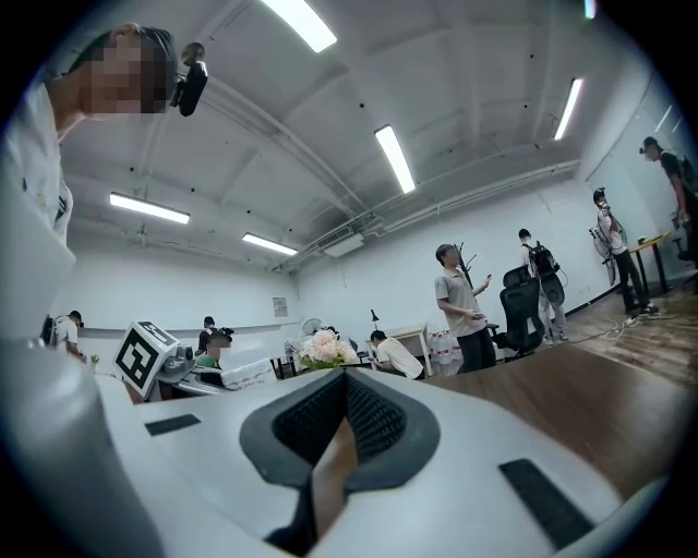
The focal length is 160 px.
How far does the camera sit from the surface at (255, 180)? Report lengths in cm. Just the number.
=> 210
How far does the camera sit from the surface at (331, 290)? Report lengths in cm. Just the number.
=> 417
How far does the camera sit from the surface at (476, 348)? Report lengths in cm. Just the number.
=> 122
